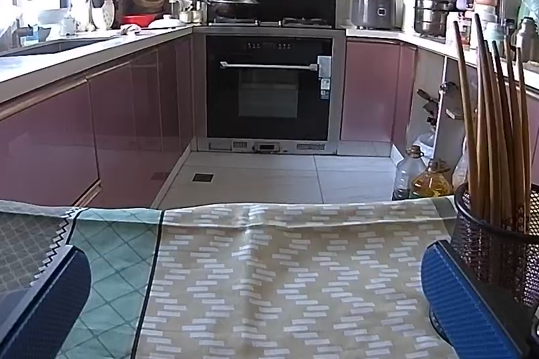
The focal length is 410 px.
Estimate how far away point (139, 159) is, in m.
1.583
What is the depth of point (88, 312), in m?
0.261
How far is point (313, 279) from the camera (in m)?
0.313
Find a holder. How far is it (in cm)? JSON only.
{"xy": [516, 252], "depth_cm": 19.5}
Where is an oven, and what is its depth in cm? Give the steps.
Location: (273, 92)
Opposite edges: (203, 87), (340, 92)
Span in the image = √((340 - 203)² + (92 - 87)²) = 137 px
True span ≈ 83.8 cm
Distance = focal length · true span / span in the image = 410 · 83.8 / 137 = 250.8 cm
